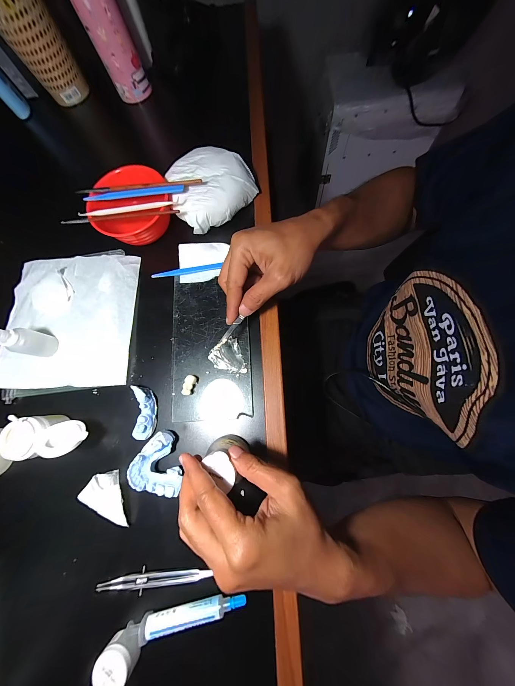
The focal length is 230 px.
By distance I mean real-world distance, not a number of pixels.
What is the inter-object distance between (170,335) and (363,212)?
0.291 metres

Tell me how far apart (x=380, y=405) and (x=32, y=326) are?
0.551 metres

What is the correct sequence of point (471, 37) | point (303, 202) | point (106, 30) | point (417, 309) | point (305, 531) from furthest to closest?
point (303, 202)
point (471, 37)
point (106, 30)
point (417, 309)
point (305, 531)

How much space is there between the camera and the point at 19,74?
1.375 feet

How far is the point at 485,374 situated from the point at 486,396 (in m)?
0.020

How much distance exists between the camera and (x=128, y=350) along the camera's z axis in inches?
12.33

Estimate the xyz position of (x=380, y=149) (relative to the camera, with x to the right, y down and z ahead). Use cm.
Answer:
(45.4, -71.1, 85.8)

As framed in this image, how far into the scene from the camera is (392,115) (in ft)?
2.463

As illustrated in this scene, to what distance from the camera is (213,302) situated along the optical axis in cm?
31.8

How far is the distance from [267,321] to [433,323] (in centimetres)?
19.6

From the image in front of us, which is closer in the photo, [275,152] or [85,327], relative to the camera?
[85,327]

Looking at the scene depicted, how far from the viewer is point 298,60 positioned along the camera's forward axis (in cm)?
68.6

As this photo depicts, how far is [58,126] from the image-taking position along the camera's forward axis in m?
0.478

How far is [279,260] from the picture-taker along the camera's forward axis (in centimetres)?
23.4

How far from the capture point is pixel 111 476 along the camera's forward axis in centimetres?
26.8

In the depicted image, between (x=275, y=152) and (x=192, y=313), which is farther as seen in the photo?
(x=275, y=152)

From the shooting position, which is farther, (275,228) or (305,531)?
(275,228)

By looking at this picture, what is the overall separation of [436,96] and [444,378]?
0.969 m

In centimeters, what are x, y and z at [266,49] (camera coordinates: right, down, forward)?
(2.4, -77.8, 61.7)

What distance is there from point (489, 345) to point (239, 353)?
0.806 ft

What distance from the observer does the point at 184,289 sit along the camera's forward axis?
1.066ft

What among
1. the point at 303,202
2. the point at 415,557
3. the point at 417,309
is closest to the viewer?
the point at 415,557

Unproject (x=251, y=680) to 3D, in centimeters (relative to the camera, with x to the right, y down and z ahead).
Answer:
(-1.2, 67.4, 46.6)
